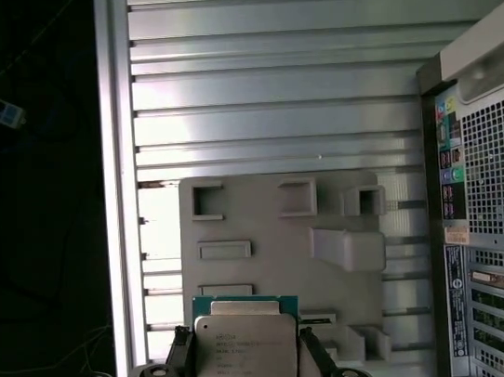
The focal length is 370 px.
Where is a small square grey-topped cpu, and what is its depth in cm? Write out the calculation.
Position in the image: (246, 353)
Endpoints: (197, 353), (296, 353)
Size in pixels = 296 - 197 = 99 px
Real size ~ 4.0 cm
Distance from the camera = focal length * real size / size in pixels = 370 * 4.0 / 99 = 14.9 cm
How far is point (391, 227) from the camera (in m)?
0.406
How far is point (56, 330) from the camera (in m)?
1.245
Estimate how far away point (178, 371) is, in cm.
11.9
